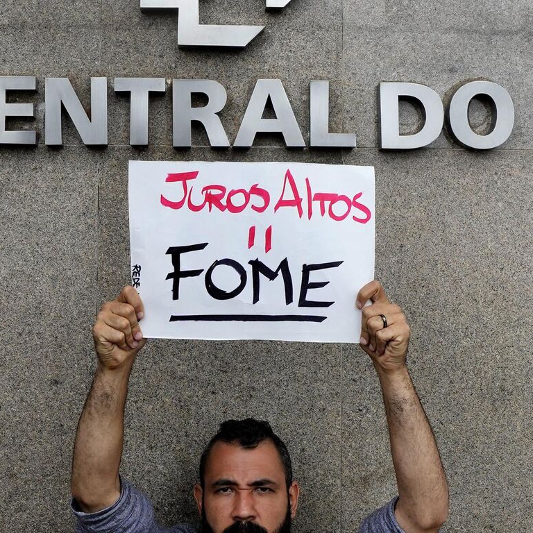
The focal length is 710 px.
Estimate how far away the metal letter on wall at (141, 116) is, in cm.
291.8
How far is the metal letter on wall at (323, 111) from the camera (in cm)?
292.6
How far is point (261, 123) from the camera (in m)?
2.91
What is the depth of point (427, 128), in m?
2.94
